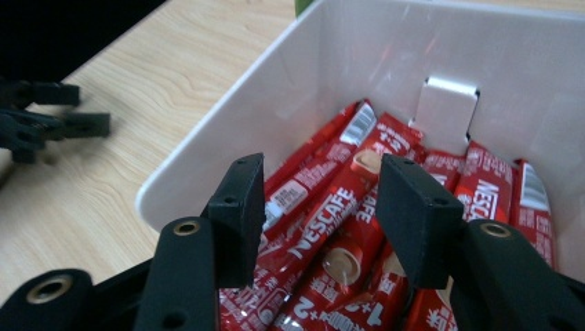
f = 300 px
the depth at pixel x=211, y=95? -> Approximately 30.6 centimeters.
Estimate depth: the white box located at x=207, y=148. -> Approximately 11.7 centimeters.
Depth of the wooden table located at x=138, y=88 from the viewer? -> Approximately 34.5 centimeters.
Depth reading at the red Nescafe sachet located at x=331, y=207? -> Approximately 12.5 centimeters.
